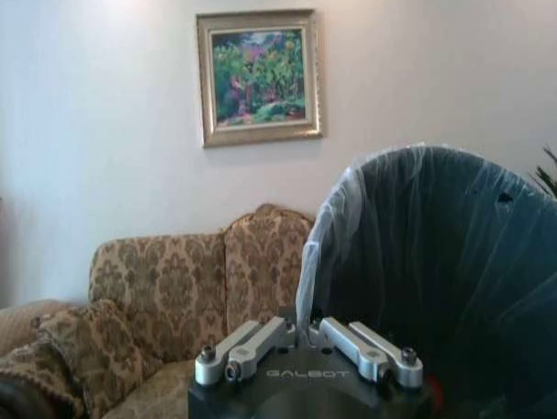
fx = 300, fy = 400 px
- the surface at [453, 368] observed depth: 0.24 meters
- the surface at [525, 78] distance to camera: 2.10 meters
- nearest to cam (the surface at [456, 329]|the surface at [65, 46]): The surface at [456, 329]
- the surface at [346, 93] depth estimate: 2.03 meters
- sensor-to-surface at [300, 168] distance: 2.00 meters
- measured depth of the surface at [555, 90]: 2.12 meters
